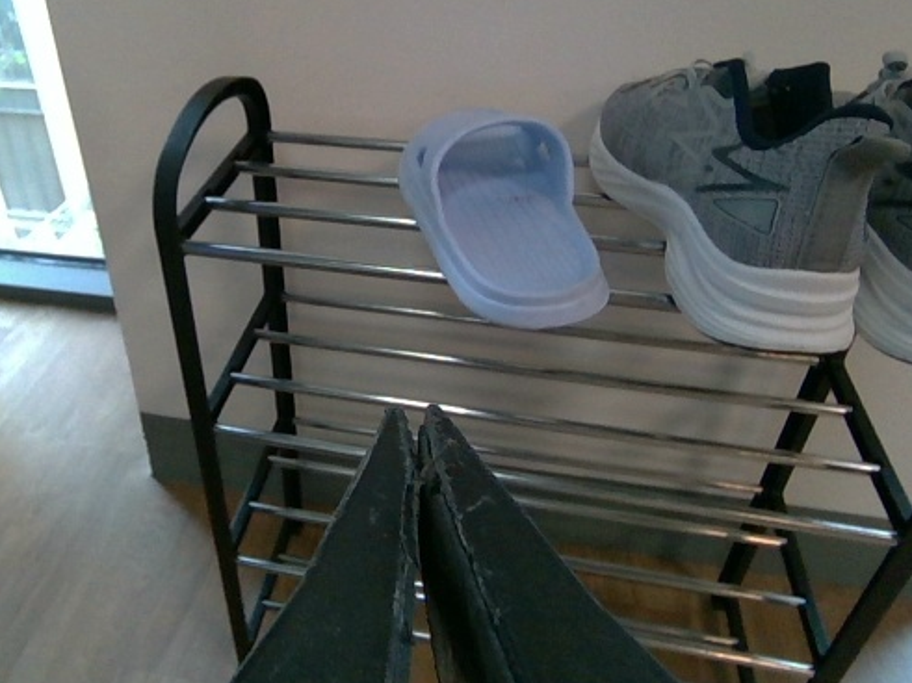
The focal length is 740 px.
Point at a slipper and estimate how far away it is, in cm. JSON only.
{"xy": [485, 171], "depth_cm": 48.9}
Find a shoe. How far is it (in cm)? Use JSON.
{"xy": [753, 179], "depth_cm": 33.7}
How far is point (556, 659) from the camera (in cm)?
5.9
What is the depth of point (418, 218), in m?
0.462
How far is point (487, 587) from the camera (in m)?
0.067
